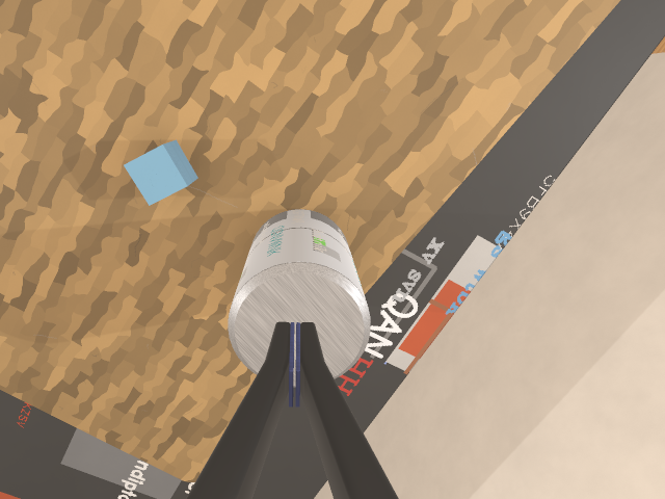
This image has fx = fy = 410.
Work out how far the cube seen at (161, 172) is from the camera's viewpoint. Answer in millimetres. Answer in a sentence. I'd estimate 254 millimeters.
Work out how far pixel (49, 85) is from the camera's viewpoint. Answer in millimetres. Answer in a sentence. I'd estimate 257 millimeters.
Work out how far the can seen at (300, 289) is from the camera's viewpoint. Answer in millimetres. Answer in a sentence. I'd estimate 200 millimeters.
